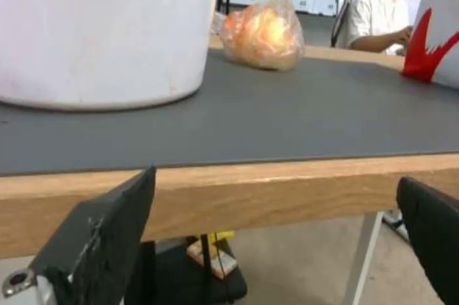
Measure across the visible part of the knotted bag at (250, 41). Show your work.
True size ≈ 11.0 cm
Opposite edges: (223, 49), (301, 27)
Size in the image = √((301 - 223)² + (49 - 27)²) = 81 px
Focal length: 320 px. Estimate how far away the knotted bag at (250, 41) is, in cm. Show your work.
Depth = focal length × true size / size in the image = 320 × 11.0 / 81 = 43.5 cm
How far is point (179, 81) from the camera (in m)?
0.249
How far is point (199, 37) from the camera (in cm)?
25.1
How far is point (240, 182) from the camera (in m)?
0.173
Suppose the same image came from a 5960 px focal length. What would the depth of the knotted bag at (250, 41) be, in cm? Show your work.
Depth = focal length × true size / size in the image = 5960 × 11.0 / 81 = 809.4 cm
